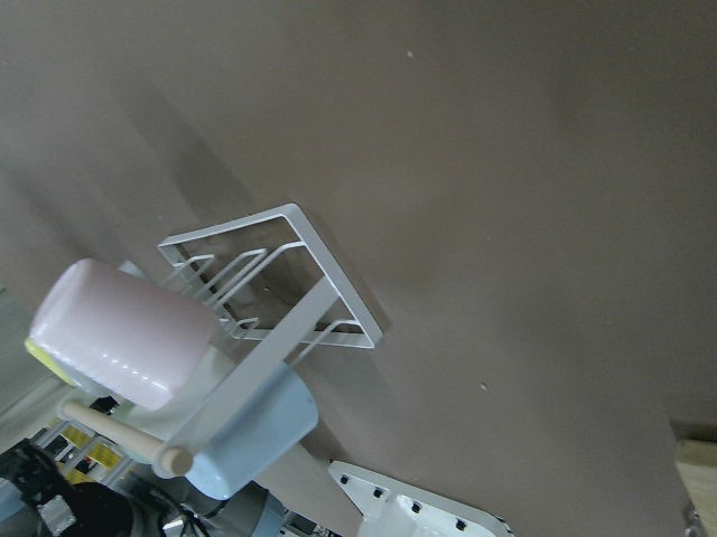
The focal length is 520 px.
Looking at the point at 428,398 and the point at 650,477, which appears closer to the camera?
the point at 650,477

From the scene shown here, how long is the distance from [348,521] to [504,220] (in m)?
0.769

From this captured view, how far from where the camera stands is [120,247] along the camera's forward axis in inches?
24.94

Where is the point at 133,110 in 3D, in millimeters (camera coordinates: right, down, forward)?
(-178, -124, 408)

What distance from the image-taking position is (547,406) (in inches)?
13.80

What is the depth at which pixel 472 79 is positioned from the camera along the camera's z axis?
0.744 ft

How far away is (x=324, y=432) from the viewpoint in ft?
2.145

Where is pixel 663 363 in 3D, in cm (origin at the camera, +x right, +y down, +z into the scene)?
(15.8, 5.0, 26.9)

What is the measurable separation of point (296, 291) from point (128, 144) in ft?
0.636

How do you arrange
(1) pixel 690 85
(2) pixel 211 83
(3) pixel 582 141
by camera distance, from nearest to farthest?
1. (1) pixel 690 85
2. (3) pixel 582 141
3. (2) pixel 211 83

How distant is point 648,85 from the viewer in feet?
0.620

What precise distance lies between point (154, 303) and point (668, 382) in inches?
11.58

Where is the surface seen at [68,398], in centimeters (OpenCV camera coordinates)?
(-25.4, 11.5, 45.1)

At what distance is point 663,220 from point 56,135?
21.47 inches

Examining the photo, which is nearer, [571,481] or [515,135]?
[515,135]

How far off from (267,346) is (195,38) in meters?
0.196

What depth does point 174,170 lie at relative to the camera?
43.4 cm

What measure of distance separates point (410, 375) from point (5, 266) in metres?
1.104

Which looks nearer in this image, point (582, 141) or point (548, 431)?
point (582, 141)

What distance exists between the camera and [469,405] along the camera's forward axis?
1.335 ft

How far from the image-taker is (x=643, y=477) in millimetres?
342

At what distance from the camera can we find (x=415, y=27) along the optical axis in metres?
0.226

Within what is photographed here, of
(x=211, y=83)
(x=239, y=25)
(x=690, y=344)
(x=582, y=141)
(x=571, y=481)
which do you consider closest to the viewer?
(x=582, y=141)
